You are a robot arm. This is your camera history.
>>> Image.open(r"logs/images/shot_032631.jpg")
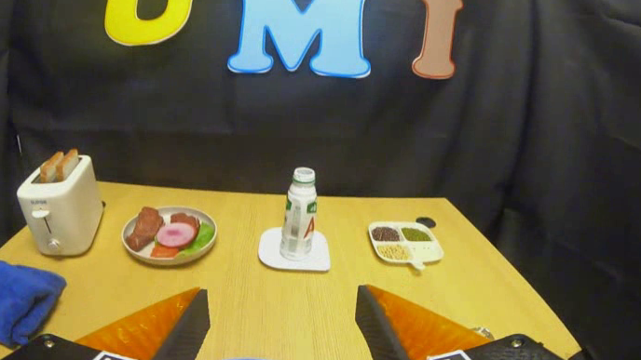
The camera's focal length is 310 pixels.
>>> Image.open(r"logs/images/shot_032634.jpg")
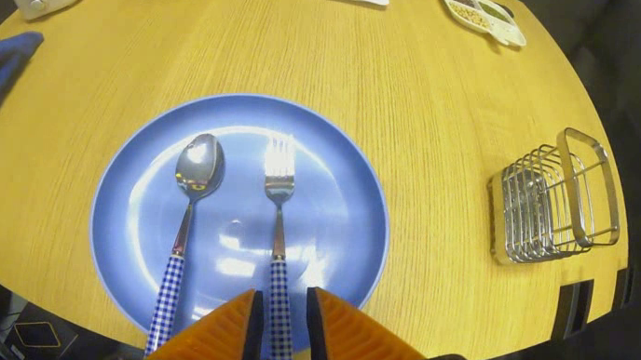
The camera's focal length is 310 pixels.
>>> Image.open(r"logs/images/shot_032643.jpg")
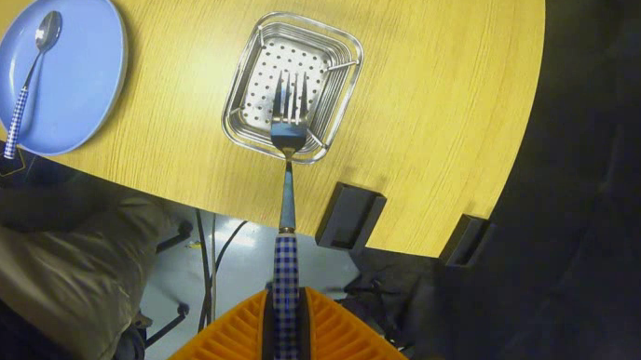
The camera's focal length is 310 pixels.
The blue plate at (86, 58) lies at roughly 22.8 centimetres from the camera.
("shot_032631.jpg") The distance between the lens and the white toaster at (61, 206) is 39.2 centimetres.
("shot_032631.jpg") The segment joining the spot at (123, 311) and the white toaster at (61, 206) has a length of 23.7 centimetres.
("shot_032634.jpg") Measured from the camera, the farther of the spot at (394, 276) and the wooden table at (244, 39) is the wooden table at (244, 39).
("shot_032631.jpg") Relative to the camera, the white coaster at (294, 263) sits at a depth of 56.5 centimetres.
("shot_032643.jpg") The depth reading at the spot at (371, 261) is 127.8 centimetres.
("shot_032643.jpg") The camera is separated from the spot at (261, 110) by 27.2 centimetres.
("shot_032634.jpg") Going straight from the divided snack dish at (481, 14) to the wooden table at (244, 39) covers 39.1 centimetres.
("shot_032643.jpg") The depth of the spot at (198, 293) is 111.1 centimetres.
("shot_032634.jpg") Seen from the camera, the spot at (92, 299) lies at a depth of 17.3 centimetres.
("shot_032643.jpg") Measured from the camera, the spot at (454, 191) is 34.1 centimetres away.
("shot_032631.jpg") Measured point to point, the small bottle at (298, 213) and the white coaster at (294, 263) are 12.0 centimetres apart.
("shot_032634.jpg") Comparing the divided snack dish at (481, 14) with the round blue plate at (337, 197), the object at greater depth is the divided snack dish.
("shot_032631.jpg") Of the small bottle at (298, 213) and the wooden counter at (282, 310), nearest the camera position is the wooden counter.
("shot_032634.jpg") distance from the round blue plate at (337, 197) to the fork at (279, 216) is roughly 4.8 centimetres
